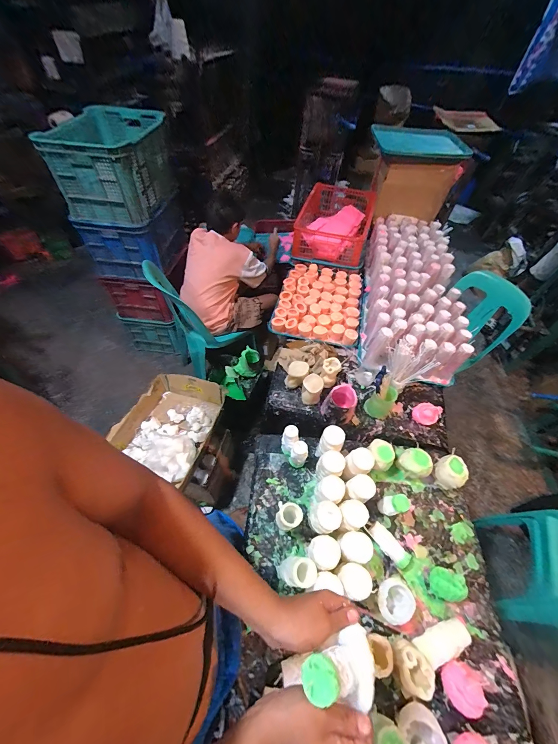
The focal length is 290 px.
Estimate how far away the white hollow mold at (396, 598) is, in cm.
63.5
